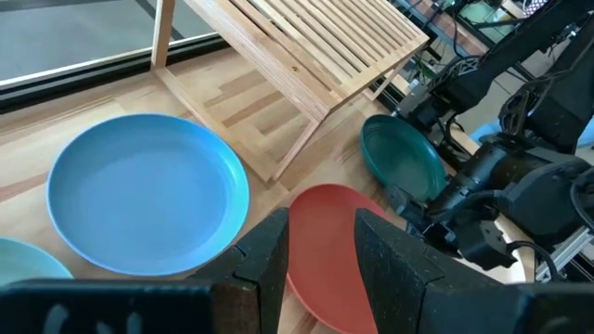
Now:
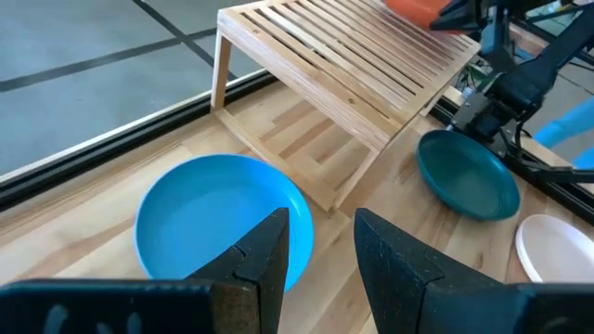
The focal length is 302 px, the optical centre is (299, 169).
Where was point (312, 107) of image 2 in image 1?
[259, 75]
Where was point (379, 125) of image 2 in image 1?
[320, 96]
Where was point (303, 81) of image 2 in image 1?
[247, 42]
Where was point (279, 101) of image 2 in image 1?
[229, 68]
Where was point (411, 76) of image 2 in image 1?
[358, 55]
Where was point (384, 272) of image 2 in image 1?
on the gripper
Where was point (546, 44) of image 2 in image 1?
[486, 49]
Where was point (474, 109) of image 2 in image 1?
[418, 100]
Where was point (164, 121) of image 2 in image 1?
[94, 72]
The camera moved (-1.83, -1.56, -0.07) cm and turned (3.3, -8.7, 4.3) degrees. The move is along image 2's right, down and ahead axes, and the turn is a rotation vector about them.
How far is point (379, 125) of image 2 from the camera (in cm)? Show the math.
In image 1: (320, 96)
Lens distortion: small
With the camera's turn undone = (320, 96) rotated by (-3.3, 8.7, -4.3) degrees = (361, 110)
Shift in x = 361 − 379 = -18 px
Pixels from centre = 361 − 299 = 62 px
Depth = (focal length × move right − pixels from centre × move ahead) ÷ shift = (302 × (-1.83) − 62 × (-0.07)) ÷ (-18) = (-552.66 − (-4.34)) ÷ (-18) = -548.32 ÷ (-18) = 30.5 cm
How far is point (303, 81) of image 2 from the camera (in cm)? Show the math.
In image 1: (247, 42)
Lens distortion: small
With the camera's turn undone = (247, 42) rotated by (-3.3, 8.7, -4.3) degrees = (286, 66)
Shift in x = 286 − 303 = -17 px
Pixels from centre = 286 − 299 = -13 px
Depth = (focal length × move right − pixels from centre × move ahead) ÷ shift = (302 × (-1.83) − (-13) × (-0.07)) ÷ (-17) = (-552.66 − 0.91) ÷ (-17) = -553.57 ÷ (-17) = 32.6 cm
